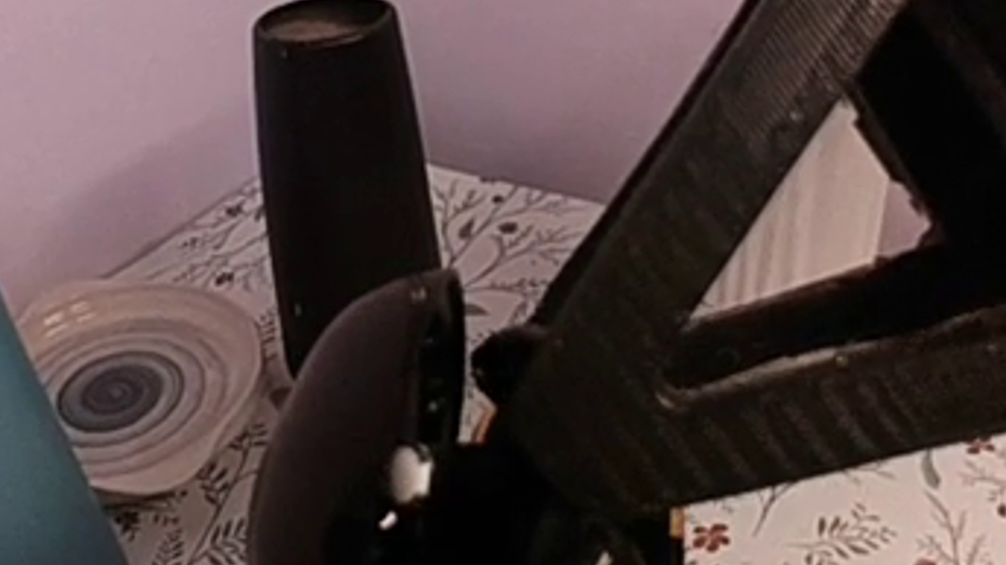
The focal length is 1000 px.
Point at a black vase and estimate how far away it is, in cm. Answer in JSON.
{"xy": [337, 115], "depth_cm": 45.7}
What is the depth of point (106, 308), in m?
0.595
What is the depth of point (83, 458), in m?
0.480
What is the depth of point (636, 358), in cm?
8.8
